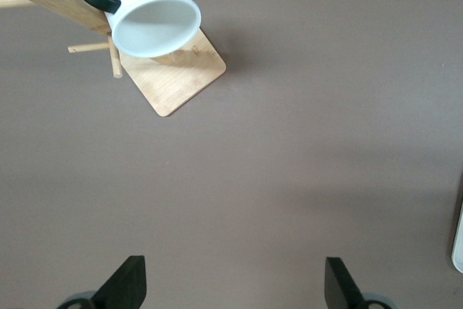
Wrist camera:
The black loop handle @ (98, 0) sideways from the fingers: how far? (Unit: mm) 125 mm to the left.
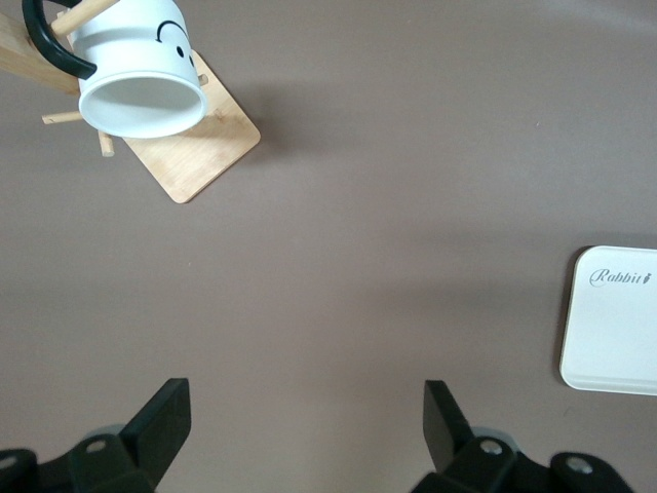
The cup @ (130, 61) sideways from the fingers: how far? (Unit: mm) 128 mm to the left.
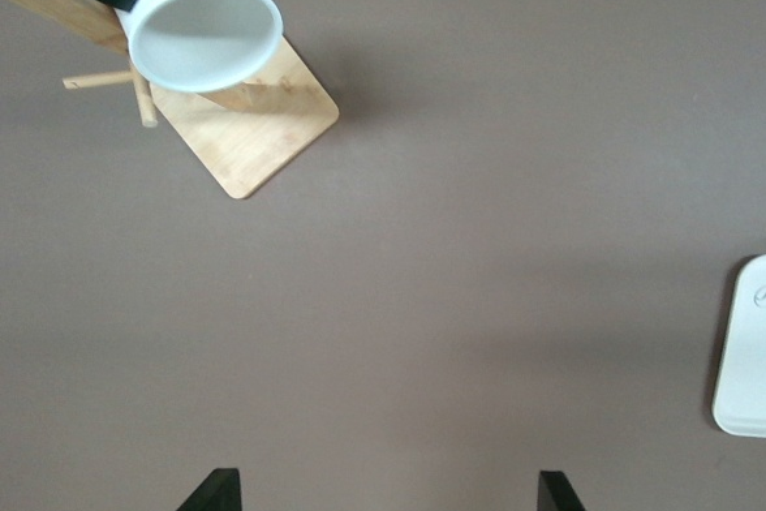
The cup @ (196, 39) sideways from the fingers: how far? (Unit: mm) 127 mm to the left.
